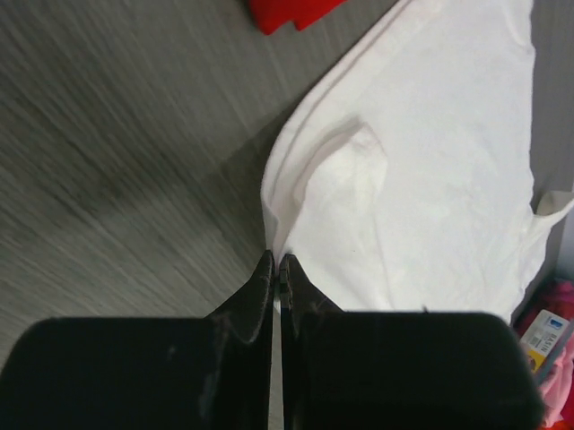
Input: Is the hem near <269, 215> nearer than 13 centimeters to the camera or not?
Output: no
Input: distance camera pixel <180, 250>
I need it in centimeters. Leave out the unit.
Output: 18.0
Input: Compute the norm of the vector from the hem near <269, 215> to pixel <401, 46>. I need it in centimeters. Leave out the unit.
Output: 13.7
Input: Quick one: depth of pixel <528, 413>, in centimeters? Leave out the unit.
Output: 3.0
Input: Could you figure out which of pixel <484, 35> and pixel <227, 259> is farther away?
Output: pixel <484, 35>
Input: What's the range from the camera to pixel <401, 46>, in centimeters? Leave out the unit.
Output: 21.8
Input: Is pixel <405, 279> further away from the camera than pixel <61, 32>?
Output: yes
Input: How far off is pixel <405, 279> from pixel <528, 413>, in centimeters? Leave out the unit.
Output: 28.4
